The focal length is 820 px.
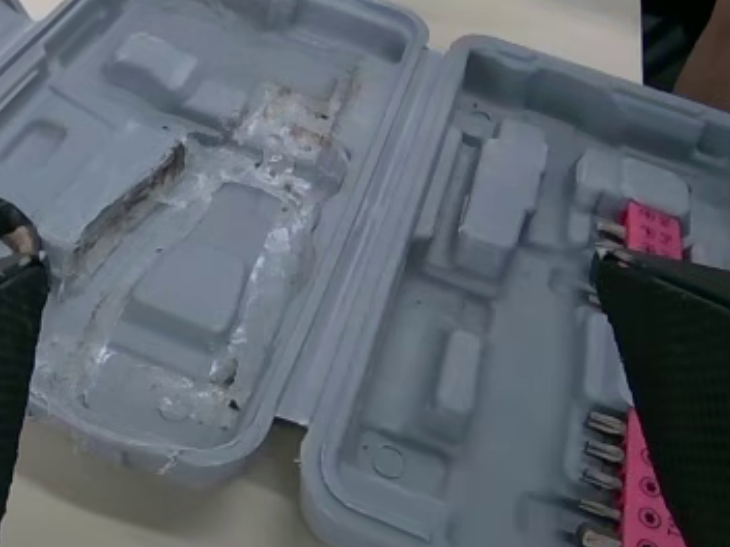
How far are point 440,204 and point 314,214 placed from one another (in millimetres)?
37

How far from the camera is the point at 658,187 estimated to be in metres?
0.266

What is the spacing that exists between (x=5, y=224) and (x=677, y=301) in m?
0.171

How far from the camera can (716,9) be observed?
0.824 meters

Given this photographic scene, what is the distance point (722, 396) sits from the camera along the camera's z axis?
0.263 feet

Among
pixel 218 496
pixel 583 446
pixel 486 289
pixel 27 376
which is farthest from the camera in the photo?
pixel 486 289

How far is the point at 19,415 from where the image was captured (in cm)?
8.8

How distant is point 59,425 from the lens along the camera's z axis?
16.9cm

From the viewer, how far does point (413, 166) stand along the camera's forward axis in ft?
0.814

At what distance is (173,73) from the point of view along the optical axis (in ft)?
0.827

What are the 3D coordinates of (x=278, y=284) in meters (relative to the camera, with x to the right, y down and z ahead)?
(-0.024, 0.003, 0.219)

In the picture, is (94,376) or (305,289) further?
(305,289)

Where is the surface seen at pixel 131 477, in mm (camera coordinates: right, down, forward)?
(-52, 45, 180)

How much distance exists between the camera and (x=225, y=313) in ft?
0.682

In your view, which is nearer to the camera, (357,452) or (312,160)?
(357,452)

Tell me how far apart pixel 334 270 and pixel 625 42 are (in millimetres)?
209

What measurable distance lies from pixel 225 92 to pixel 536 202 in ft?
0.339

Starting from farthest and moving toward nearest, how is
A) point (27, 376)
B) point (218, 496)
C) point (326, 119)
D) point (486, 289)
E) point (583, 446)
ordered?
1. point (326, 119)
2. point (486, 289)
3. point (583, 446)
4. point (218, 496)
5. point (27, 376)

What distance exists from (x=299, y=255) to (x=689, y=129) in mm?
155

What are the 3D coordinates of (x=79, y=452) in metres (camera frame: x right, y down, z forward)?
(-0.064, 0.040, 0.180)

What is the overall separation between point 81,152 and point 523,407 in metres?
0.141

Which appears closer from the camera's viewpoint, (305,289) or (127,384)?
(127,384)

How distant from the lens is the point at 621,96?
0.295m
